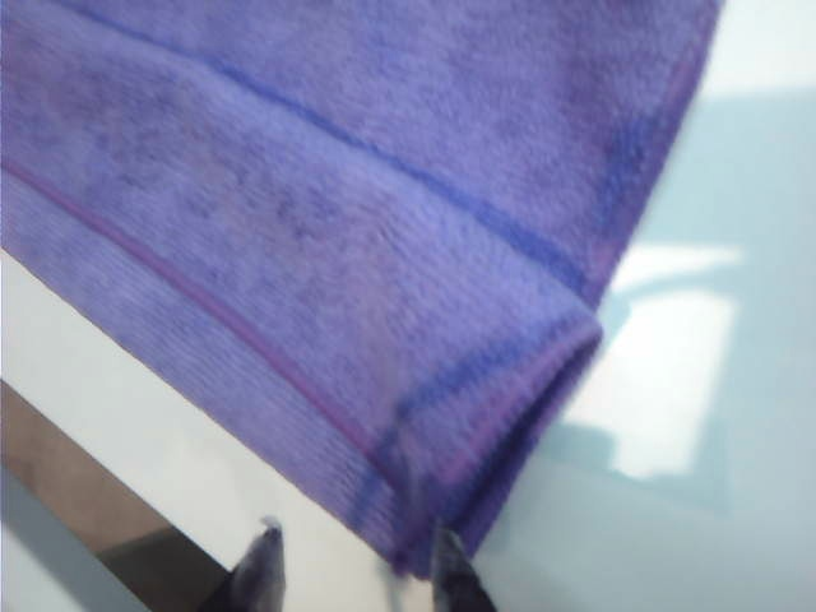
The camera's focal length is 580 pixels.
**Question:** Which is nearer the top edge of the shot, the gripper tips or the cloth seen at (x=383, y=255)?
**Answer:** the cloth seen at (x=383, y=255)

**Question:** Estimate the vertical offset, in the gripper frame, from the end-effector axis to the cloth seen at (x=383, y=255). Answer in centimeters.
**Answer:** up: 2 centimeters

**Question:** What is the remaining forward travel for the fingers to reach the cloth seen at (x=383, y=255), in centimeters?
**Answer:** 6 centimeters

